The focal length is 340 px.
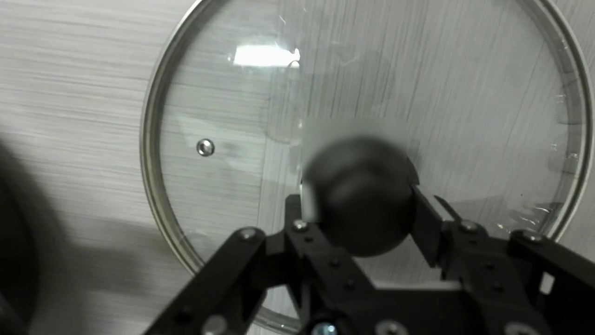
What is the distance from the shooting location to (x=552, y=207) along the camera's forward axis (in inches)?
8.11

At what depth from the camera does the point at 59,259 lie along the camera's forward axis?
0.25 m

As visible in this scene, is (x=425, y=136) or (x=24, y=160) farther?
(x=24, y=160)

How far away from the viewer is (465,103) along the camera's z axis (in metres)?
0.19

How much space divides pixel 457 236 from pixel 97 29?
0.677ft

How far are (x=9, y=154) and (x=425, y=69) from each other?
261mm

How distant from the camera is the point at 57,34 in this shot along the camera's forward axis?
0.19m

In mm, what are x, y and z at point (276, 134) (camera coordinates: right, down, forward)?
(-13, -21, 204)

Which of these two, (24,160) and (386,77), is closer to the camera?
(386,77)

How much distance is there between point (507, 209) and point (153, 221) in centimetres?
23.0

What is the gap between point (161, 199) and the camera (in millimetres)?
214

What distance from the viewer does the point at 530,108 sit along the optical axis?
0.626ft

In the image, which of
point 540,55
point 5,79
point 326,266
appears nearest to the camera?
point 326,266

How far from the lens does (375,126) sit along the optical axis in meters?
0.20

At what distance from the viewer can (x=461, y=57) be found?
0.18 metres

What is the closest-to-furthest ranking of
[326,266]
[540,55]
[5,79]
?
[326,266]
[540,55]
[5,79]

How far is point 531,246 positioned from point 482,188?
0.10 metres

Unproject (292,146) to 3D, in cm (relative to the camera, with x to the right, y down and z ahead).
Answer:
(-0.4, -1.4, 20.7)

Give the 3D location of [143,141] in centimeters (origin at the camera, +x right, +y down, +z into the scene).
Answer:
(-9.1, -1.6, 20.0)

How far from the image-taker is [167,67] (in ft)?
0.62

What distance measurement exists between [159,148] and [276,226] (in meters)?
0.09

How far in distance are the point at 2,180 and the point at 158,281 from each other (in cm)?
12.1

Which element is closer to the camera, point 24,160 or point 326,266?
point 326,266
